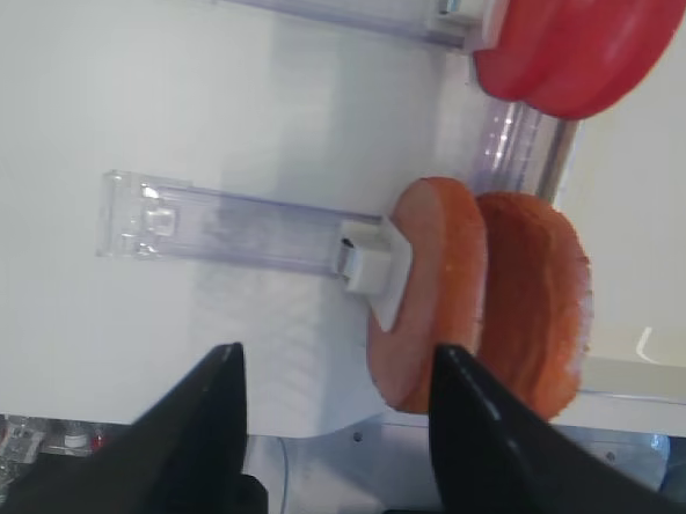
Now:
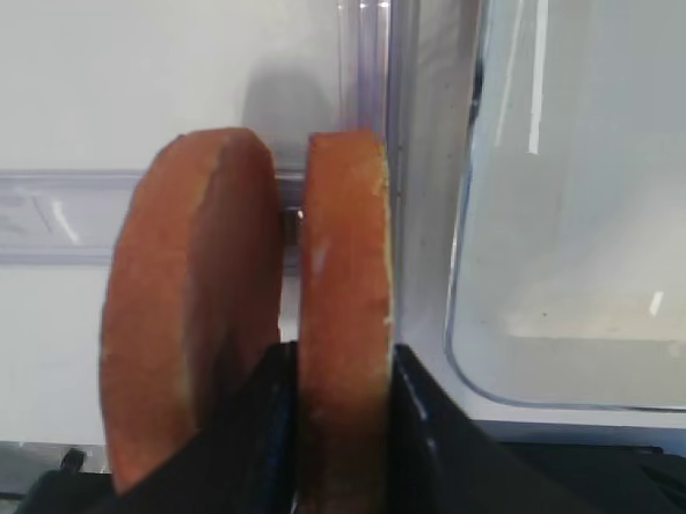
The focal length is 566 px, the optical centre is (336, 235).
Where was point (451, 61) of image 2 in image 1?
[522, 165]
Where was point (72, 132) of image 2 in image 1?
[281, 174]
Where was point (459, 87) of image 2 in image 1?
[524, 180]
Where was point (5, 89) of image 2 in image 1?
[247, 139]
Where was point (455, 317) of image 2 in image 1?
hidden
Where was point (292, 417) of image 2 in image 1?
on the gripper
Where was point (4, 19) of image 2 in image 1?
[266, 96]
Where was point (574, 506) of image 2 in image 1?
on the gripper
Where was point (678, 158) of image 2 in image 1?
[628, 238]
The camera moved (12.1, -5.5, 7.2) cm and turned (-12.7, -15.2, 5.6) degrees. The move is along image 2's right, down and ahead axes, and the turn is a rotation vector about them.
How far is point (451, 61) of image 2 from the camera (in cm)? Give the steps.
In image 1: (522, 165)
Lens distortion: small
Corrected for the turn = (522, 165) rotated by (12.7, 15.2, -5.6) degrees = (712, -19)
Shift in x = 712 - 451 = 261 px
Pixels from centre = 712 - 336 = 376 px
Depth = (focal length × move right - pixels from centre × move ahead) / shift = (566 × 12.1 - 376 × 7.2) / 261 = (6848.6 - 2707.2) / 261 = 4141.4 / 261 = 15.9 cm
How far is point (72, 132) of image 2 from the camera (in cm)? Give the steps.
In image 1: (281, 174)
Lens distortion: small
Corrected for the turn = (281, 174) rotated by (12.7, 15.2, -5.6) degrees = (421, 39)
Shift in x = 421 - 72 = 349 px
Pixels from centre = 421 - 336 = 85 px
Depth = (focal length × move right - pixels from centre × move ahead) / shift = (566 × 12.1 - 85 × 7.2) / 349 = (6848.6 - 612) / 349 = 6236.6 / 349 = 17.9 cm
